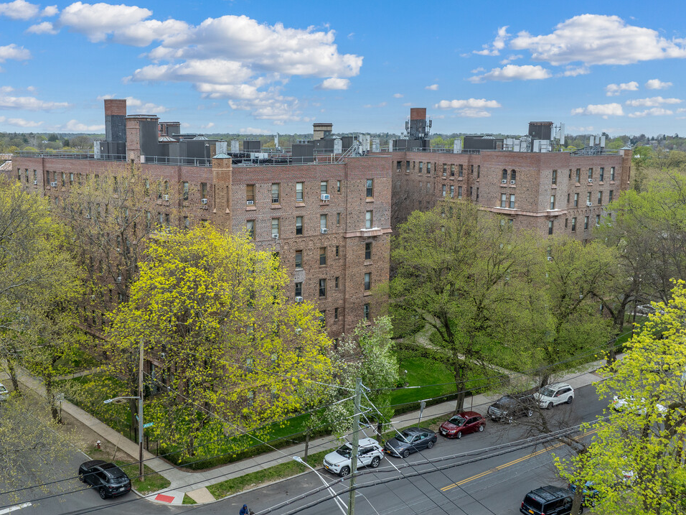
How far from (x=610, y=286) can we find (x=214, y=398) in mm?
31327

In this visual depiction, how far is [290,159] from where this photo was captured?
167ft

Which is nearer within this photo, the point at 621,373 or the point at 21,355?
the point at 621,373

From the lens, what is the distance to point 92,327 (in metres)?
49.6

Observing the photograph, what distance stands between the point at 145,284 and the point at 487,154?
4199cm

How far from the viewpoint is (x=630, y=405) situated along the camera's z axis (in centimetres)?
2132

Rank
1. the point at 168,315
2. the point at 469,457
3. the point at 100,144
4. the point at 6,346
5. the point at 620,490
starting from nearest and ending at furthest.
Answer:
1. the point at 620,490
2. the point at 6,346
3. the point at 168,315
4. the point at 469,457
5. the point at 100,144

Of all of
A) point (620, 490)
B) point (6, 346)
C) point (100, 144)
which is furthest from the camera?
point (100, 144)

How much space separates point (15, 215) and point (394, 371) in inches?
839

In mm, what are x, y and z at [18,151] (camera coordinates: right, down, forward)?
(-35362, -11485, 65879)

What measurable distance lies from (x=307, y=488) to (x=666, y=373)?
19.2 metres

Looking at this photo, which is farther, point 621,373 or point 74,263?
point 74,263

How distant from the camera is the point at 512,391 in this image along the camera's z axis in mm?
36726

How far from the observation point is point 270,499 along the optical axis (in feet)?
103

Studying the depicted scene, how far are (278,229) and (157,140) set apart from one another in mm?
14852

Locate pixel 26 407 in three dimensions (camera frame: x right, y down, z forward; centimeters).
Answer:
(-1627, 770, 3107)

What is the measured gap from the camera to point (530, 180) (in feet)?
193

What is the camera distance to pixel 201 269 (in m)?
32.9

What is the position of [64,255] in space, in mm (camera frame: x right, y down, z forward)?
(-18625, -143, 40430)

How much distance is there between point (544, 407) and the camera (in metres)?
43.5

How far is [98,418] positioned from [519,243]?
106ft

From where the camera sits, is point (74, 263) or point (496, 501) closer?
point (496, 501)

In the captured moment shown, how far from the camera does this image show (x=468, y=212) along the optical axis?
4729 centimetres
